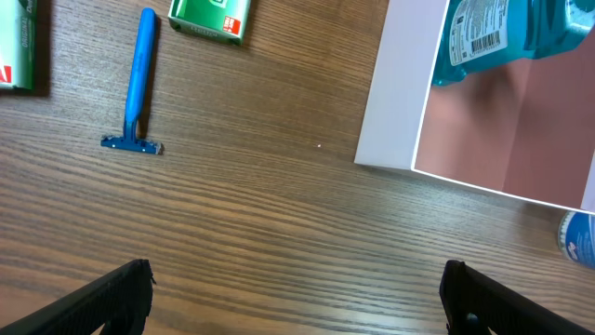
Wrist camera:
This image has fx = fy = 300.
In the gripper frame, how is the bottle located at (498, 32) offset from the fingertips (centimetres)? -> The hand-frame displacement from the fingertips to the bottle located at (498, 32) is 14.9 cm to the right, 6.5 cm up and 17.3 cm forward.
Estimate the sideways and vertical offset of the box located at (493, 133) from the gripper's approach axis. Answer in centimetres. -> In the tool frame, pointing the fingers straight at the box located at (493, 133) calls for a shift of 21.8 cm to the right and 4.0 cm down.
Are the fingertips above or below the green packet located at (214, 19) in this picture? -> In the picture, the fingertips are below the green packet located at (214, 19).
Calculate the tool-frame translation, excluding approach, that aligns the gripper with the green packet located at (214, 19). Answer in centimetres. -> Go 6.4 cm to the left and 7.3 cm up.
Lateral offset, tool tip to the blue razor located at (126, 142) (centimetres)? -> My estimate is 13.5 cm to the left.
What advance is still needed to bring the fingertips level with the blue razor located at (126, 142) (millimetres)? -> Close to 152 mm.
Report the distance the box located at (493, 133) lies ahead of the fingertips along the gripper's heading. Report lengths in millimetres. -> That'd be 246 mm.
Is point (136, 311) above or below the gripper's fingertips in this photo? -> Point (136, 311) appears below the gripper's fingertips in the photo.
